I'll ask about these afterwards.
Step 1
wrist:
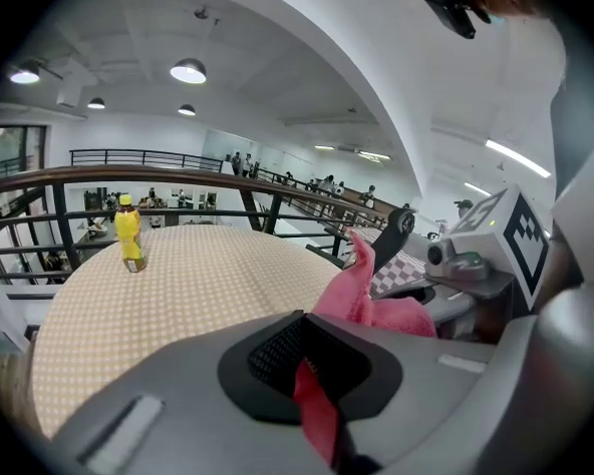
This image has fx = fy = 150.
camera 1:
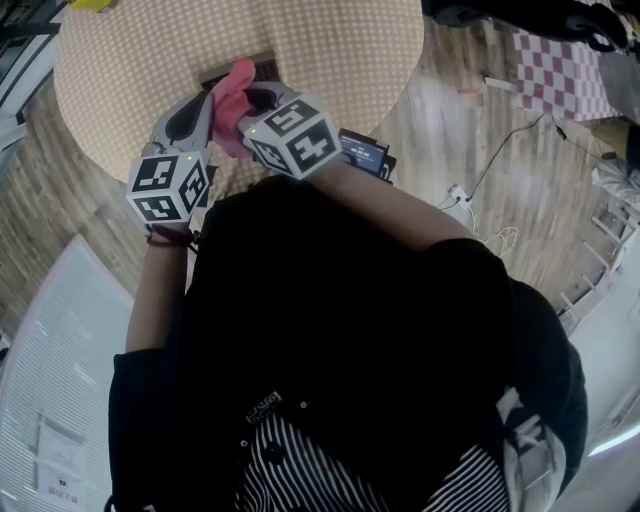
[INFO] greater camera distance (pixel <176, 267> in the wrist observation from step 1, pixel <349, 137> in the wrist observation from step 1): pixel <349, 137> in the wrist observation from step 1
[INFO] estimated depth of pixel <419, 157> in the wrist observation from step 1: 3.2 metres
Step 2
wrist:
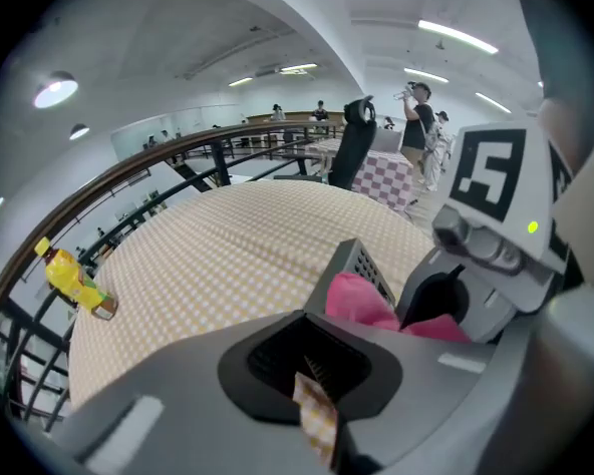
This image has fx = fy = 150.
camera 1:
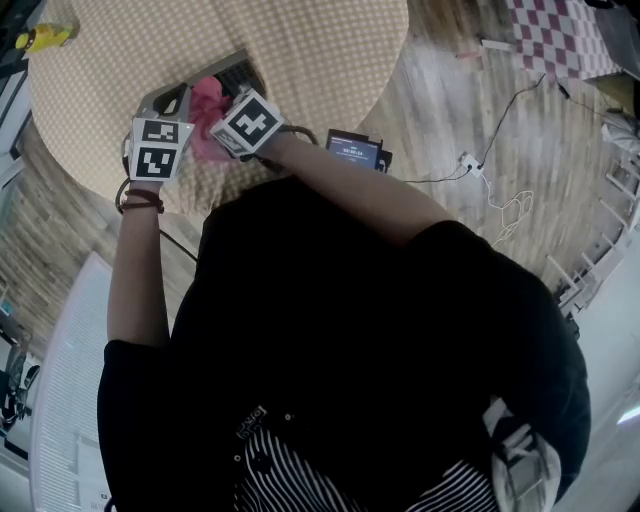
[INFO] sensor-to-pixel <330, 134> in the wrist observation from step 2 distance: 3.0 metres
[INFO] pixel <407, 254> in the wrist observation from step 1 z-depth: 1.6 metres
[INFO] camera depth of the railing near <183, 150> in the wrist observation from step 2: 0.7 metres
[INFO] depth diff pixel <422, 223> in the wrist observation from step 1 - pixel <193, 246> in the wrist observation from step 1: 4.7 metres
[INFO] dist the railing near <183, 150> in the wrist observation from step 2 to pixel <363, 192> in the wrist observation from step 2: 1.6 metres
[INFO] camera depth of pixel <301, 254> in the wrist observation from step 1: 0.8 metres
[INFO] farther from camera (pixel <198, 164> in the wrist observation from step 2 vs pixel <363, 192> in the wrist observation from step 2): pixel <198, 164> in the wrist observation from step 2
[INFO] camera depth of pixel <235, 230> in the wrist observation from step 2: 0.4 metres
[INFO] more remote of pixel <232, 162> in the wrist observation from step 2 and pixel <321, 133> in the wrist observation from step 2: pixel <321, 133> in the wrist observation from step 2
